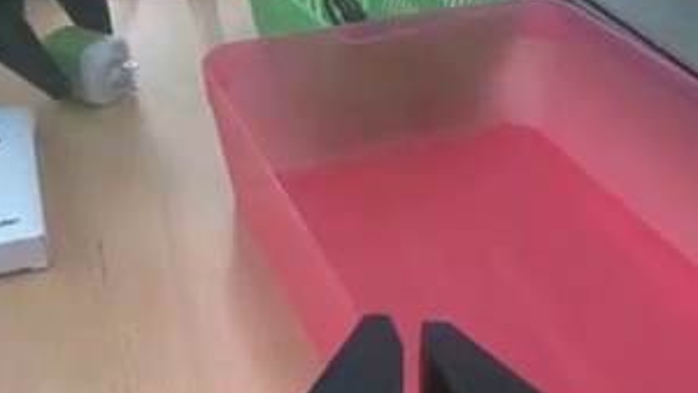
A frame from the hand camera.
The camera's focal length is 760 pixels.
more distant of the surface at (x=359, y=373) / the surface at (x=59, y=229) = surface at (x=59, y=229)
the surface at (x=271, y=80) depth estimate (metres) = 0.343
closer one (the surface at (x=652, y=149), the surface at (x=271, y=319)) = surface at (x=271, y=319)
the surface at (x=150, y=108) depth estimate (metres) = 0.423
the surface at (x=673, y=208) camera range (metres) = 0.331
Euclidean distance the surface at (x=271, y=80) to the surface at (x=359, y=373) (metres) = 0.271
